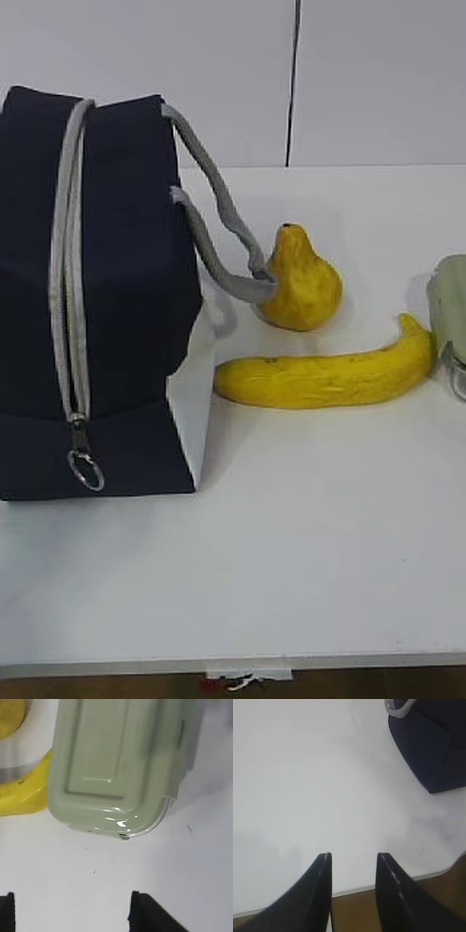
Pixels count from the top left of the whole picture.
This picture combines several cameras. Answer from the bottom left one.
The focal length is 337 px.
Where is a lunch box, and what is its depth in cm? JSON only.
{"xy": [116, 760], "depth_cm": 23.8}
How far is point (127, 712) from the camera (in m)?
0.234
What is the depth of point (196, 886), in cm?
26.8
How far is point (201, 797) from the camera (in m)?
0.266
